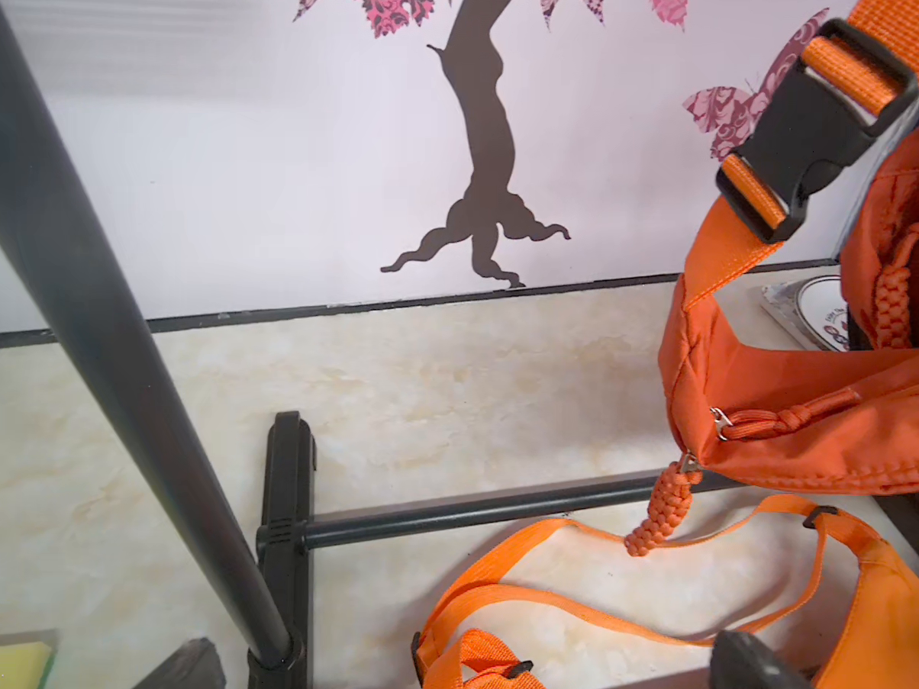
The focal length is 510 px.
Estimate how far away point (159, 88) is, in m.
0.458
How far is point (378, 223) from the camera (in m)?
0.600
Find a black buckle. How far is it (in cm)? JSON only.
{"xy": [809, 137], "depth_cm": 18.7}
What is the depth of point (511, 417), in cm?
52.8
